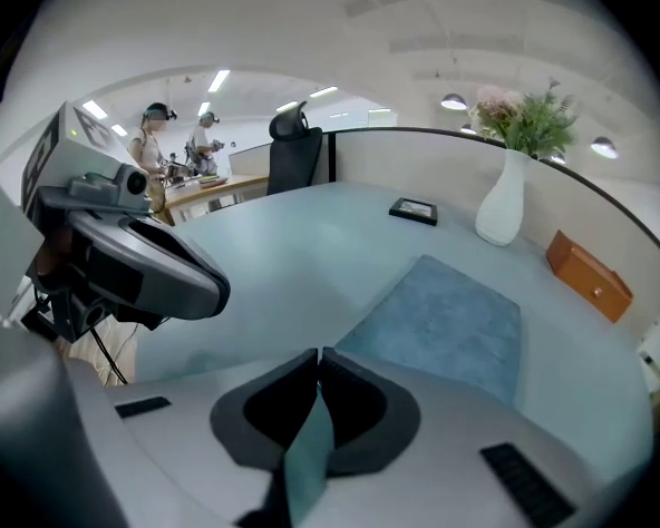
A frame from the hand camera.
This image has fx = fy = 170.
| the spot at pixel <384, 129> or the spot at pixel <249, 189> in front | The spot at pixel <384, 129> |
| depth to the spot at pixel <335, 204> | 0.448 metres |
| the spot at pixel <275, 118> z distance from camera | 0.757 metres |
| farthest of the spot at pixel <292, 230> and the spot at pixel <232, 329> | The spot at pixel <292, 230> |
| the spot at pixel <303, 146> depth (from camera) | 0.700 metres |
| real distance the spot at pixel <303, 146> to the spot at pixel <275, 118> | 0.327 metres |
